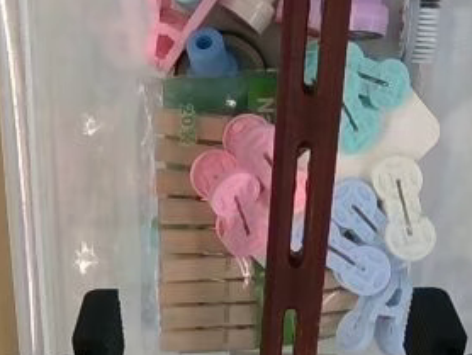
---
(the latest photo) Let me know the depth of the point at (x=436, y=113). The depth is 0.363 meters.
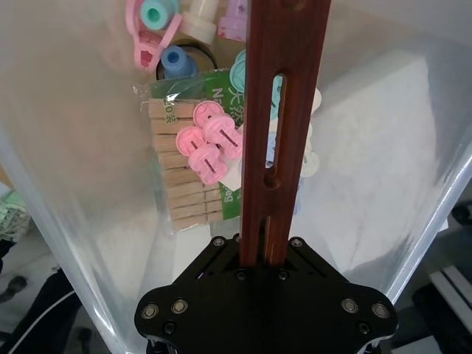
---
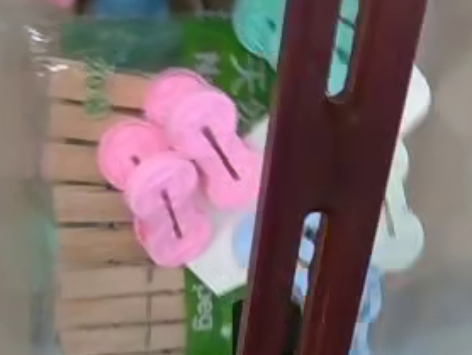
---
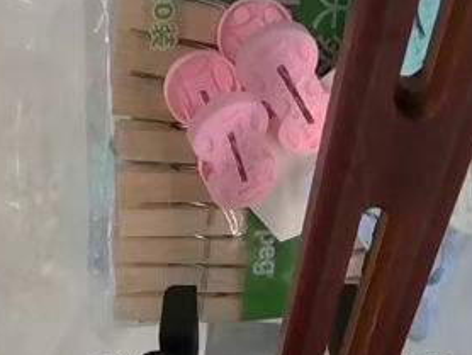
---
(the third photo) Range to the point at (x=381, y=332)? Approximately 0.359 meters.
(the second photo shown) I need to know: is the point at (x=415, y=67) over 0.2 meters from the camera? yes
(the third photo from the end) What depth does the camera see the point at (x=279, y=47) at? The camera is 0.078 meters from the point at (x=279, y=47).
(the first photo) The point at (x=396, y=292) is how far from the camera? About 0.361 meters.
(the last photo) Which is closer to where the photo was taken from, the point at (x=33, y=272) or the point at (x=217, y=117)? Closer: the point at (x=217, y=117)
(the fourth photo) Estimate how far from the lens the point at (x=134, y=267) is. Approximately 0.261 meters.
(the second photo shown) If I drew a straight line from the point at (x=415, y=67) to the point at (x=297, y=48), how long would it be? It comes to 0.290 meters.
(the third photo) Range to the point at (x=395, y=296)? Roughly 0.350 meters from the viewpoint.
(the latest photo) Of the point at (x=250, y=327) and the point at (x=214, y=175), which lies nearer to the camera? The point at (x=214, y=175), by the look of it.
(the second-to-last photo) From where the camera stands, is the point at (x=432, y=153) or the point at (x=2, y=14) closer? Should be the point at (x=2, y=14).
